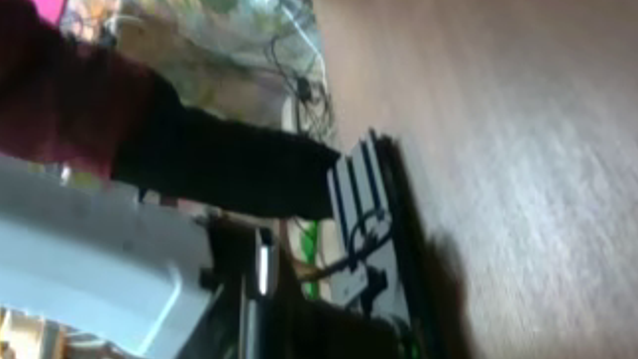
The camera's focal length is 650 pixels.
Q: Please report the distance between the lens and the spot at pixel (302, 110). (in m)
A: about 2.742 m
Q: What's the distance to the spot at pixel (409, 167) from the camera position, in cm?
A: about 49.8 cm
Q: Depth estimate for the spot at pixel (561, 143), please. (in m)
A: about 0.377 m
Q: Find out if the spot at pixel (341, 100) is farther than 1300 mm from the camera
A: no
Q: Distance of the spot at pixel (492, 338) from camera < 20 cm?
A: no
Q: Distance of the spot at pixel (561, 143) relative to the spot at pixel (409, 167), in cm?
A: about 14.0 cm
